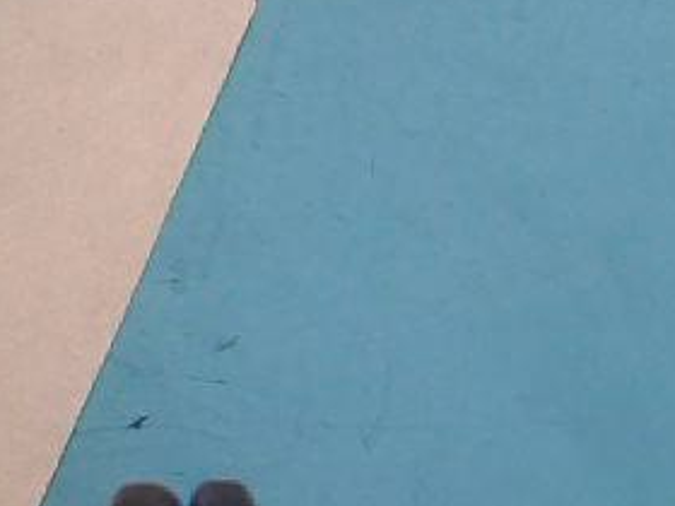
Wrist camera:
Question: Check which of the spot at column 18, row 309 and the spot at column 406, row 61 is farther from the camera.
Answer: spot at column 406, row 61

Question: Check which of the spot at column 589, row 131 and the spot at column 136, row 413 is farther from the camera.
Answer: spot at column 589, row 131

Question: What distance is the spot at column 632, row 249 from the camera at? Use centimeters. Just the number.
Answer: 36.9

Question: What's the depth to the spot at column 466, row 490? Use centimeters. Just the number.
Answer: 32.8

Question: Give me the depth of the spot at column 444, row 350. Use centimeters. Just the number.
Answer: 34.2

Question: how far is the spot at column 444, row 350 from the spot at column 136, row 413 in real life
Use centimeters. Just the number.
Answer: 8.9

